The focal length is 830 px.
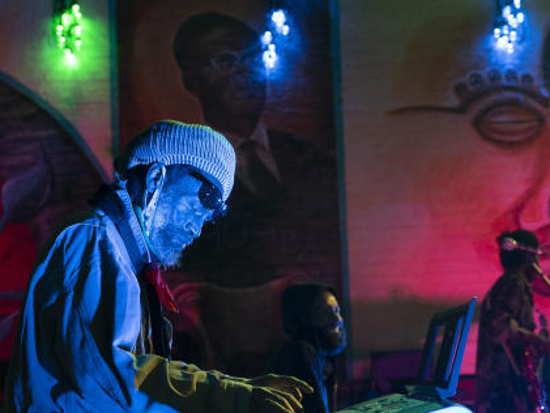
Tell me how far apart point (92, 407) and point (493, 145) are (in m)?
9.32

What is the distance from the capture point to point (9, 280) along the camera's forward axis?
1075 cm

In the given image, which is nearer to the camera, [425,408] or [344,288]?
[425,408]

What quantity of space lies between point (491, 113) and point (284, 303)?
7.46m

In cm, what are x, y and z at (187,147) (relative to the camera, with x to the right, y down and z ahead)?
(-23, -15, 227)

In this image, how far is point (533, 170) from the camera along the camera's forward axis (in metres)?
10.5

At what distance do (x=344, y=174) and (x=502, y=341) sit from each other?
5.26m

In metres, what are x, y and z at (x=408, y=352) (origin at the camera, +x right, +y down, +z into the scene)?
(1.66, 1.82, 10.16)

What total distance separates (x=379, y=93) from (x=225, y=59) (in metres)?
2.01

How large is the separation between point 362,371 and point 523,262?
4776 mm

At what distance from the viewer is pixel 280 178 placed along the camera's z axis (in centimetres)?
1066

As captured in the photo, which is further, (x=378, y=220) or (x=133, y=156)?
(x=378, y=220)

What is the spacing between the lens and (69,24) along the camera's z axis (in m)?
11.0

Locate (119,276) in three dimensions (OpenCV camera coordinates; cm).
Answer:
(-36, 16, 198)

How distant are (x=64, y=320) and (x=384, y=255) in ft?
28.5

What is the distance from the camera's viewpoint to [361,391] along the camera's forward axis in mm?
10177

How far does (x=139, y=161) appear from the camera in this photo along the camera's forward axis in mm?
2283

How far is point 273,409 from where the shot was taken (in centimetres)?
188

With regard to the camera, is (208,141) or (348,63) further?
(348,63)

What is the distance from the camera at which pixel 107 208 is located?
2199mm

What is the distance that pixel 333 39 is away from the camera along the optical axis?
11003mm
